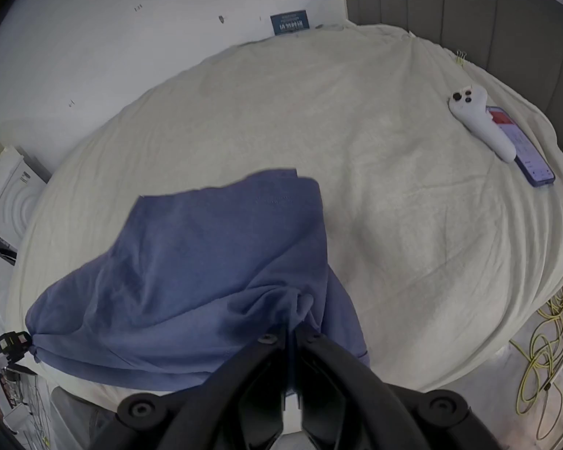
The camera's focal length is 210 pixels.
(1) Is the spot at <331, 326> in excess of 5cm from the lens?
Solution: yes
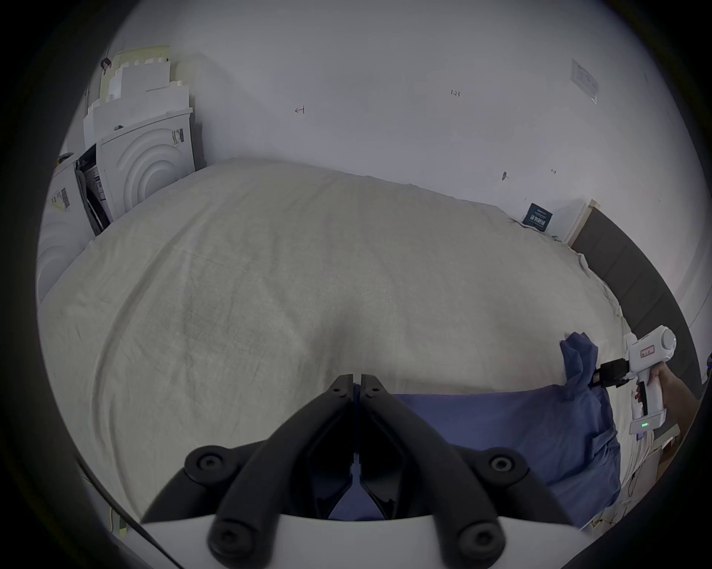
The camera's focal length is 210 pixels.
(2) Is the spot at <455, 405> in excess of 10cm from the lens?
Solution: yes
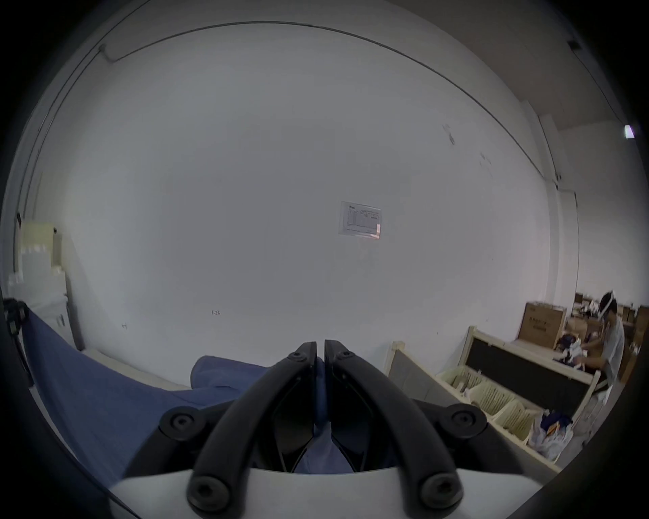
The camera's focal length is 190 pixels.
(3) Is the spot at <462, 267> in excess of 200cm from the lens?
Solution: no
